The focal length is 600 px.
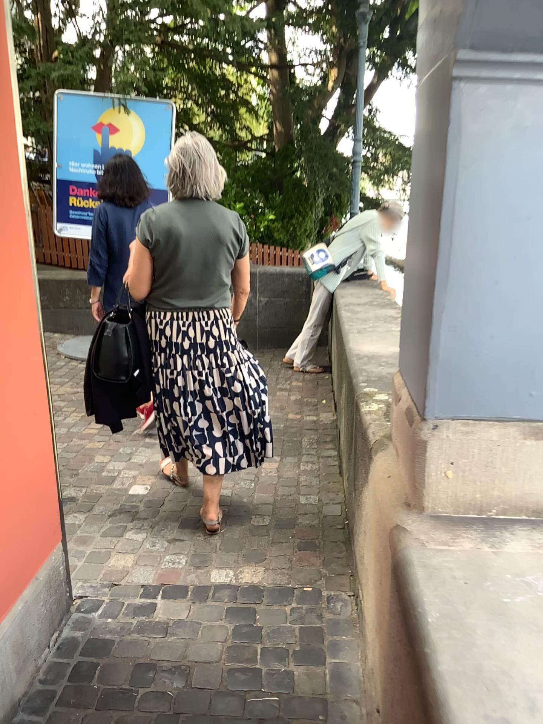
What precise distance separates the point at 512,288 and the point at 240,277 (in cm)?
159

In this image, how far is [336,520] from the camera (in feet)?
8.91

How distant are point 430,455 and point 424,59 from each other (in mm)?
927

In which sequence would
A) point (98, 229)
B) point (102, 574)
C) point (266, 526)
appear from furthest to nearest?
point (98, 229)
point (266, 526)
point (102, 574)

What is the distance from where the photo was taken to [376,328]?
11.3 ft

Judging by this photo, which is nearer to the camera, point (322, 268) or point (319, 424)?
point (319, 424)

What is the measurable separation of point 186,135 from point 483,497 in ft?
5.85

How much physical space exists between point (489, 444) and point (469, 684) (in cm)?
54

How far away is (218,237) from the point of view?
2451 millimetres

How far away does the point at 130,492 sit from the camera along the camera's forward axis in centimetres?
298

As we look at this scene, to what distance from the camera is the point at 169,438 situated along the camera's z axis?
2611 millimetres

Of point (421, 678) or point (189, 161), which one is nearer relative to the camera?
point (421, 678)

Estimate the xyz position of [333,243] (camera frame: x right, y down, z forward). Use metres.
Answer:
(0.52, -0.90, 4.91)

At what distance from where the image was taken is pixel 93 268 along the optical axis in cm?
365

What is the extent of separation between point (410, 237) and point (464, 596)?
2.96 feet

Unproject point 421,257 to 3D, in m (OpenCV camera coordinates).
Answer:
(0.38, -0.25, 1.53)

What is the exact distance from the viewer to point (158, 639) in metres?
1.96

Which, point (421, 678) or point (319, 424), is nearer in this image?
point (421, 678)

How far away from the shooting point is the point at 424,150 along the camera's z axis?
4.90 ft

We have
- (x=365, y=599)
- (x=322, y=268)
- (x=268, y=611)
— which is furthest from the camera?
(x=322, y=268)

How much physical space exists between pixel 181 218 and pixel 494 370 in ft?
4.80

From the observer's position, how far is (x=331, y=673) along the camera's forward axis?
1.83 metres

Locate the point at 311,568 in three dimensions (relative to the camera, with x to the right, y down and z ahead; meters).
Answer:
(0.16, 0.84, 2.36)
